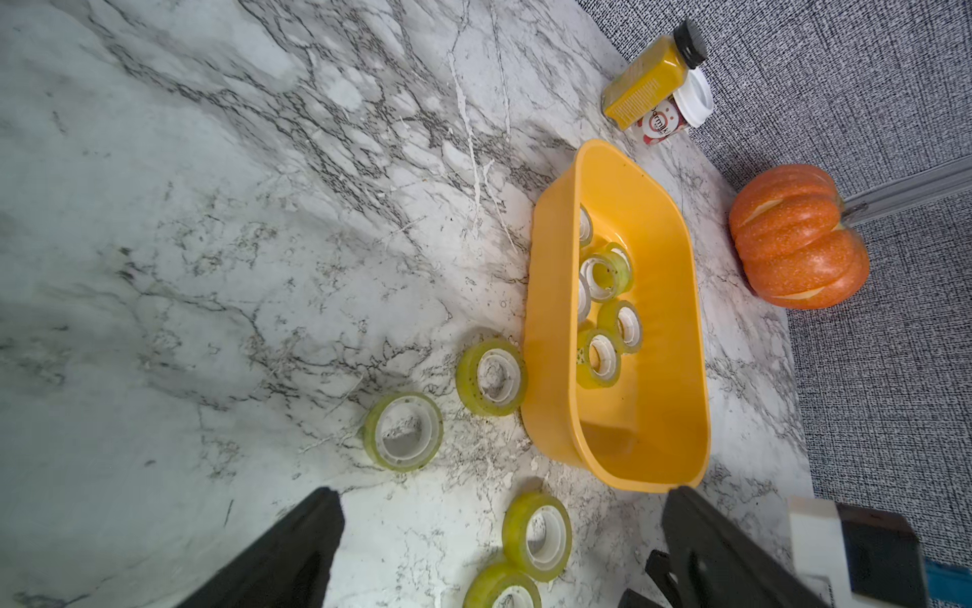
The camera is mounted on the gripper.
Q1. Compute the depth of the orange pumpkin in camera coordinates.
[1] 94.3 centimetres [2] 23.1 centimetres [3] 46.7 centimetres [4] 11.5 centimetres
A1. 3

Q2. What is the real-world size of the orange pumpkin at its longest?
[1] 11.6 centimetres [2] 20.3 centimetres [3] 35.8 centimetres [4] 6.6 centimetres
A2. 2

